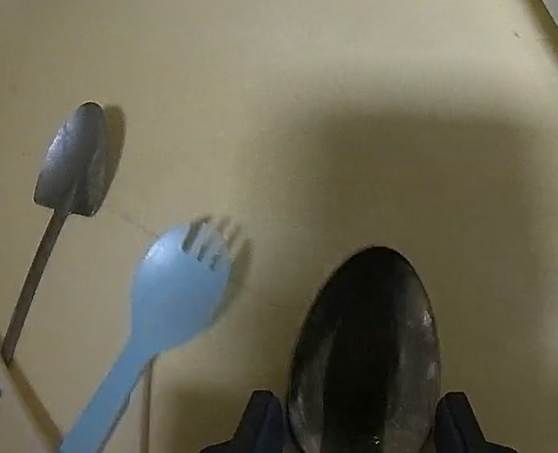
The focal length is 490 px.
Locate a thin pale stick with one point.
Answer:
(27, 424)

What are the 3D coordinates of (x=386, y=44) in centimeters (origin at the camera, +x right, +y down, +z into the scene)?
(3.9, -7.2, 17.4)

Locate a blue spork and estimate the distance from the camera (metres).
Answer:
(157, 331), 0.135 metres

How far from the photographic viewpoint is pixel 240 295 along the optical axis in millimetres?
137

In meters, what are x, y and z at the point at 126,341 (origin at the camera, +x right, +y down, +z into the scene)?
(-0.046, 0.033, 0.135)

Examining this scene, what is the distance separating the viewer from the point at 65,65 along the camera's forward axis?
7.75 inches

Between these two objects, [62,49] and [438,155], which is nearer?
[438,155]

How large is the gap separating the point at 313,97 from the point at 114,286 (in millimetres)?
92

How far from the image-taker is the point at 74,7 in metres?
0.22

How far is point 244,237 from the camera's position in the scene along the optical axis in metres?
0.14

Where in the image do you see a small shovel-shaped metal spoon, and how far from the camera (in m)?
(47, 253), 0.154 m

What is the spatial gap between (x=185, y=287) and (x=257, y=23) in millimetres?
115

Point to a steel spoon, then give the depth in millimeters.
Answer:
(365,355), 108 millimeters

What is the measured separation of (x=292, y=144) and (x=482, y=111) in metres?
0.07

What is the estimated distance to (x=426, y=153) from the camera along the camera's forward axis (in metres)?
0.15

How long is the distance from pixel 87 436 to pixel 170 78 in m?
0.13

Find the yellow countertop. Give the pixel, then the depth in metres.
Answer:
(322, 25), 0.183 metres

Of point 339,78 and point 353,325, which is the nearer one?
point 353,325

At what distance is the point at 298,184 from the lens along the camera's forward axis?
0.15 m

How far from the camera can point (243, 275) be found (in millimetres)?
139

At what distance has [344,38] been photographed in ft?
0.58

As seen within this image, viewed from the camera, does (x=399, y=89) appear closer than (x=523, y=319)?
No
